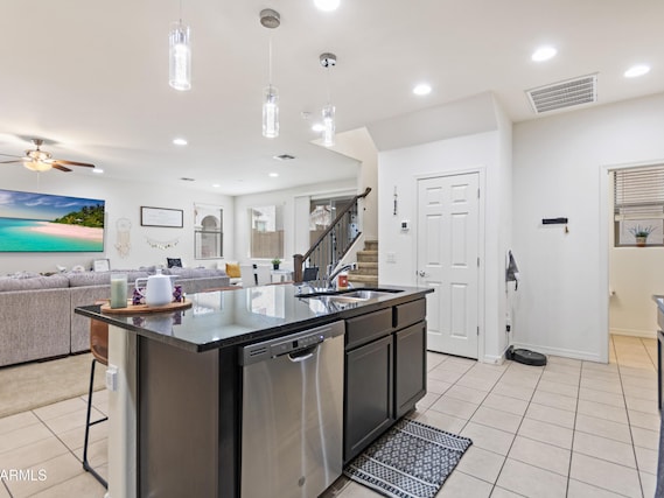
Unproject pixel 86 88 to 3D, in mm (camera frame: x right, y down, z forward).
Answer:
(-2360, -1553, 3411)

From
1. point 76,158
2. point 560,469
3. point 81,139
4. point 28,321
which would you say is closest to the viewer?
point 560,469

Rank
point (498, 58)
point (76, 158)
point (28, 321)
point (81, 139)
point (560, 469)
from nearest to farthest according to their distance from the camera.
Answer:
1. point (560, 469)
2. point (498, 58)
3. point (28, 321)
4. point (81, 139)
5. point (76, 158)

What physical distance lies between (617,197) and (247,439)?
19.9 feet

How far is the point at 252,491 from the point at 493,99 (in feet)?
12.5

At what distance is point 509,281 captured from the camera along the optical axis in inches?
162

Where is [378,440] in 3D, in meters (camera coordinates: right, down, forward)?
(0.30, 1.24, 2.28)

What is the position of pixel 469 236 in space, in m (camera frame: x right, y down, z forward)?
(1.56, -0.15, 3.96)

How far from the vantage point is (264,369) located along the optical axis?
1.39 metres

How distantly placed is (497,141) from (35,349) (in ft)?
17.7

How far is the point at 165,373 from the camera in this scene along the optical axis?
1.49 m

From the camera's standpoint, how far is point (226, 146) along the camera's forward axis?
17.7 feet

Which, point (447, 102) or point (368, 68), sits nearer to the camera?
point (368, 68)

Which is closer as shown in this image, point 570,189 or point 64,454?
point 64,454

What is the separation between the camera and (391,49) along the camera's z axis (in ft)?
8.97

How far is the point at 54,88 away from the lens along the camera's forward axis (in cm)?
341

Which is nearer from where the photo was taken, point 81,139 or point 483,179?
point 483,179

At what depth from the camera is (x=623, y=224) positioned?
16.6 feet

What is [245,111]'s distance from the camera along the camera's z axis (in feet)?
13.2

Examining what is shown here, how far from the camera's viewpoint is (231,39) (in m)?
2.59

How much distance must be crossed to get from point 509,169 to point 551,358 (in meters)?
2.26

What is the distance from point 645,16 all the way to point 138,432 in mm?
3890

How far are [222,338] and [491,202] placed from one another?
3436 millimetres
